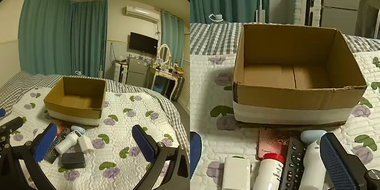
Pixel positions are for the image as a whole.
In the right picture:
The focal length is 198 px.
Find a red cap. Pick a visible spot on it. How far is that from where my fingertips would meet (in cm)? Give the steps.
Where the fingertips would meet: at (259, 135), depth ≈ 13.1 cm
Red cap: at (274, 156), depth ≈ 28.0 cm
Ahead = object depth - fingertip depth = 28.0 - 13.1 = 14.9 cm
Right of the fingertips ≈ 2.2 cm
Down from the fingertips ≈ 7.4 cm
Distance = sqrt(ahead^2 + right^2 + down^2) = sqrt(14.9^2 + 2.2^2 + 7.4^2) = 16.8 cm
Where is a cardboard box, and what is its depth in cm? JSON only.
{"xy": [296, 95], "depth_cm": 28.6}
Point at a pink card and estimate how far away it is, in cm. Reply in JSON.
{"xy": [274, 140], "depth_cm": 33.2}
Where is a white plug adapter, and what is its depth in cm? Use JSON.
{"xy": [237, 177], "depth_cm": 25.8}
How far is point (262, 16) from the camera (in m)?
2.28
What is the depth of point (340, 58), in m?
0.40
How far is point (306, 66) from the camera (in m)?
0.48
